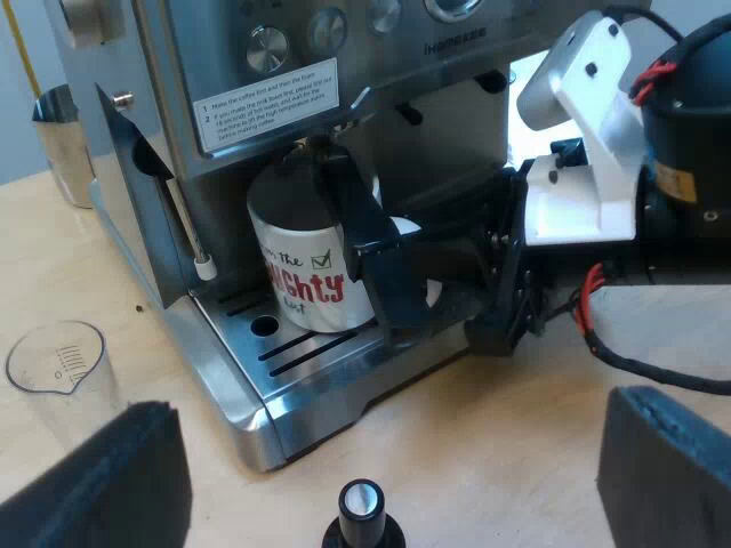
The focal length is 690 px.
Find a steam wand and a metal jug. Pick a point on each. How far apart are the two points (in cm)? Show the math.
Steam wand: at (189, 234), depth ≈ 44.3 cm
Metal jug: at (58, 143), depth ≈ 59.9 cm
Difference across the image ≈ 17.7 cm
Depth difference = 59.9 - 44.3 = 15.6 cm
Total distance = √(difference across the image² + depth difference²) = √(17.7² + 15.6²) = 23.6 cm
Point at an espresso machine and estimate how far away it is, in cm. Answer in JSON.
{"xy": [286, 103], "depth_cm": 30.8}
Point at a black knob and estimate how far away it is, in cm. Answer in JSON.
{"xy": [361, 507], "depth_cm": 36.6}
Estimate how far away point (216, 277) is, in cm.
48.7
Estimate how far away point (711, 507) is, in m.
0.086
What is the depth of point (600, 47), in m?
0.324
